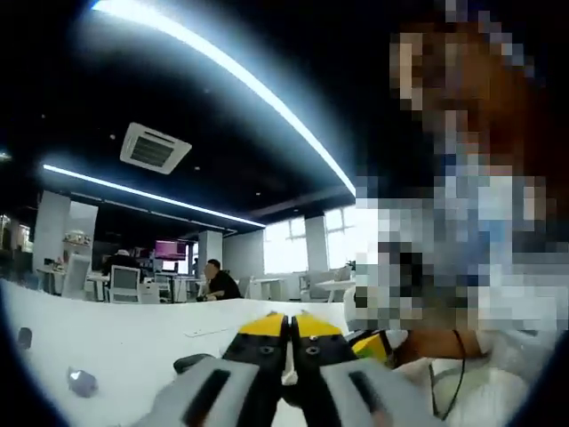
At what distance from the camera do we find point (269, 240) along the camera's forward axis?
5770 millimetres

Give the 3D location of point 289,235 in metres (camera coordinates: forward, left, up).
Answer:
(5.508, -0.026, -0.286)

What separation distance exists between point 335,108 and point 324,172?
149.4 centimetres

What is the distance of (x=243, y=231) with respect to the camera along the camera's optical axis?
618.4 centimetres

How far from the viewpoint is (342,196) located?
14.361ft

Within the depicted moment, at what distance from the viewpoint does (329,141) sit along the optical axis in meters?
2.506

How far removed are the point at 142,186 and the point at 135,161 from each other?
3.713 feet

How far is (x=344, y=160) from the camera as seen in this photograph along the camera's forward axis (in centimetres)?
297.3

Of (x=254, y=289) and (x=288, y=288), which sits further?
(x=288, y=288)

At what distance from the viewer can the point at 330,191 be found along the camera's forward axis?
4.122 meters

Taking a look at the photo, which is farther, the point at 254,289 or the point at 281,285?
the point at 281,285

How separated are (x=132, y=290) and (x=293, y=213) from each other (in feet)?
14.294

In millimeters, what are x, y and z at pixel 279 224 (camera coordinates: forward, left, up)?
(5775, 274, 28)

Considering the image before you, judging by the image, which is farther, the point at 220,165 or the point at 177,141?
the point at 220,165

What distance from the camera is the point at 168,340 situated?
36.5cm

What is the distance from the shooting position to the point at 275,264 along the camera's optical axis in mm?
5472

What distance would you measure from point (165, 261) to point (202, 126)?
7.567ft

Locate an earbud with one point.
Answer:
(288, 370)

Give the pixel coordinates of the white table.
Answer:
(115, 342)
